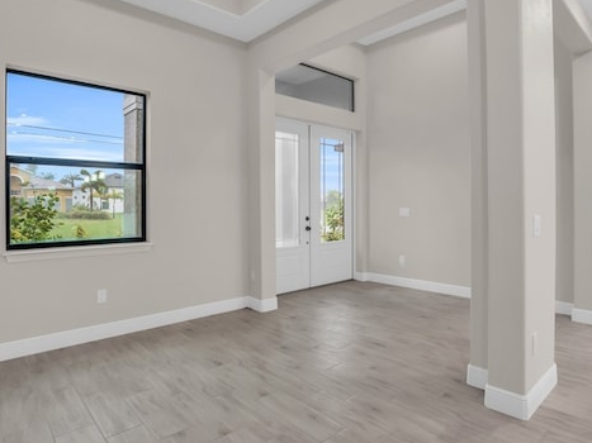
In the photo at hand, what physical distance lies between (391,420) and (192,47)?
3.97 meters

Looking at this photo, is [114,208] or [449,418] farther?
[114,208]

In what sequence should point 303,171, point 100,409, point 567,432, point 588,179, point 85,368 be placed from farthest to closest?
point 303,171 → point 588,179 → point 85,368 → point 100,409 → point 567,432

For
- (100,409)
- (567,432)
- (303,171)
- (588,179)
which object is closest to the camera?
(567,432)

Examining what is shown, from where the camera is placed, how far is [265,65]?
444 centimetres

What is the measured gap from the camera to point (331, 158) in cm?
595

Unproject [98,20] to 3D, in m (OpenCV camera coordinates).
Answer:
(-1.80, -1.84, 3.68)

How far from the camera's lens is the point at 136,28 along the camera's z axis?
3.91 meters

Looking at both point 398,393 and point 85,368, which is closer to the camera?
point 398,393

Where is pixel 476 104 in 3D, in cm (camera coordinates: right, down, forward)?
(117, -76, 251)

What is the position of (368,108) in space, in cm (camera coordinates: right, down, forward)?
(113, -177, 612)

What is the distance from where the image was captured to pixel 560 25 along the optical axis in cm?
329

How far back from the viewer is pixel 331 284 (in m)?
6.05

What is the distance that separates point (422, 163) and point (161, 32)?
3.60 metres

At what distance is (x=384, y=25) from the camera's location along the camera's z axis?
3.33 metres

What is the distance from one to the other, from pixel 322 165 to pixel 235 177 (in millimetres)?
1609

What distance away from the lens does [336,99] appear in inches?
231

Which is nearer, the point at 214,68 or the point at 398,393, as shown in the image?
the point at 398,393

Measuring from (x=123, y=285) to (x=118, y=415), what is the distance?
5.51 feet

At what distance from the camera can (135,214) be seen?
13.5ft

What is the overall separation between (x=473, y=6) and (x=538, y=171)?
1.16m

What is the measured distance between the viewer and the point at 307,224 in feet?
18.6

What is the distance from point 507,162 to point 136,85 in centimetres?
340
